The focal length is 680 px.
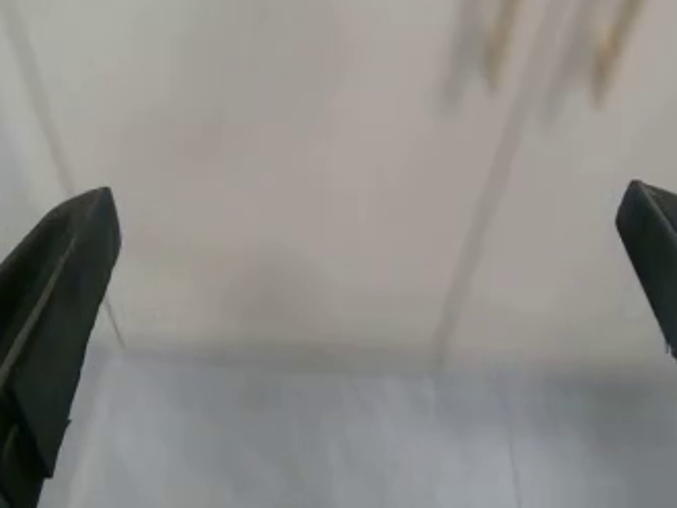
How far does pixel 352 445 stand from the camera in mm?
902

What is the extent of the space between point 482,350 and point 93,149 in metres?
0.468

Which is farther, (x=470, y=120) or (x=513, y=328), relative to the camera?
(x=513, y=328)

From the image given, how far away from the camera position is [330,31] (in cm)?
46.6

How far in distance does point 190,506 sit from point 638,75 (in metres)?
0.692

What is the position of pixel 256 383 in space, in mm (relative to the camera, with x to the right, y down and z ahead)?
(-115, 180, 941)

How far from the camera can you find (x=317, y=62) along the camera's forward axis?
0.485 m

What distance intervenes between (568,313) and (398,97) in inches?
13.27

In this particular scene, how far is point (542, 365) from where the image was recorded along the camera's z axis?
0.794 meters

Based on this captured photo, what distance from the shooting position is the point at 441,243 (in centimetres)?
63.1

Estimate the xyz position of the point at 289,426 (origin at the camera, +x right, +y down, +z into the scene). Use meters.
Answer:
(-0.066, 0.231, 0.907)

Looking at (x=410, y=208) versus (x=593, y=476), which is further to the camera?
(x=593, y=476)

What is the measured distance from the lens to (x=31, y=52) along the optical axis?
483 mm

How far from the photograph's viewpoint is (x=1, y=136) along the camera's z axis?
525 mm

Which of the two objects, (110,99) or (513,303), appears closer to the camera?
(110,99)

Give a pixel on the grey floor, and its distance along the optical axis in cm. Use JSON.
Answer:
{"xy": [387, 457], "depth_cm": 89.4}

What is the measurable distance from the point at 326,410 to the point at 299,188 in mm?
438

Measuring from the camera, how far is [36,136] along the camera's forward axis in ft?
1.785
